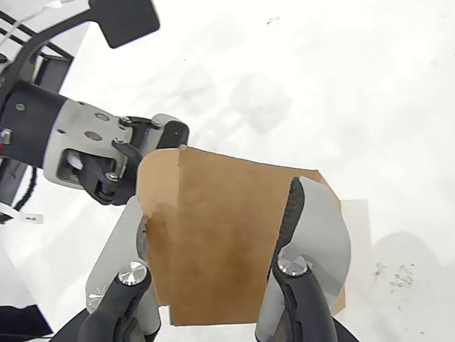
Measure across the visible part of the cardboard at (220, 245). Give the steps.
Physical size ≈ 7.2 cm
Edges: (206, 324), (236, 159)
Size in pixels = sqrt((236 - 206)^2 + (324 - 159)^2) = 168 px
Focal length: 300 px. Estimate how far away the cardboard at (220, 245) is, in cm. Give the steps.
Distance from the camera = focal length * physical size / size in pixels = 300 * 7.2 / 168 = 12.9 cm
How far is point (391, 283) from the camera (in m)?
0.197
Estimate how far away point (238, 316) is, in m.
0.128
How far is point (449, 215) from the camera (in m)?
0.185
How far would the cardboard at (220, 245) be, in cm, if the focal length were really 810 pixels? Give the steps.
Distance from the camera = focal length * physical size / size in pixels = 810 * 7.2 / 168 = 34.7 cm
